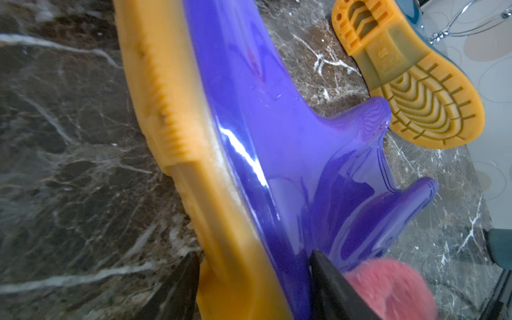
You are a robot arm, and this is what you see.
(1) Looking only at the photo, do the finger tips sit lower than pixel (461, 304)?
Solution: no
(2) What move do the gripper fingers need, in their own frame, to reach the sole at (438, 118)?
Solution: 23.5 cm to the right, 3.0 cm up and 16.2 cm forward
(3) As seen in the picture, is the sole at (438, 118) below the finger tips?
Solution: no
